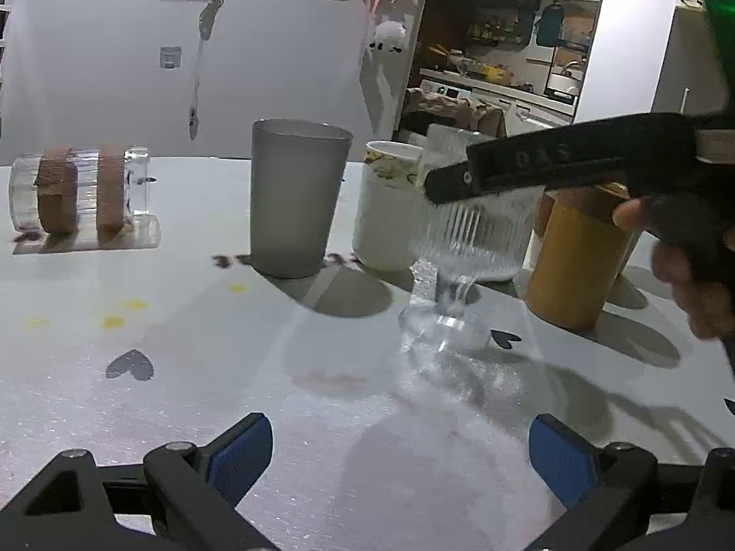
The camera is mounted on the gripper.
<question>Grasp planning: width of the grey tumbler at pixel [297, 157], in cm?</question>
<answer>Around 6.4 centimetres, I'd say.</answer>
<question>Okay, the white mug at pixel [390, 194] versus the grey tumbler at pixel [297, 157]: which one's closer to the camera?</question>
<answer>The grey tumbler.</answer>
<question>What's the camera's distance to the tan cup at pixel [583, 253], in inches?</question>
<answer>The depth is 13.9 inches.</answer>
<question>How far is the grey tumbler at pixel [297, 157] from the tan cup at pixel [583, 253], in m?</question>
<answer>Somewhere around 0.224 metres.</answer>
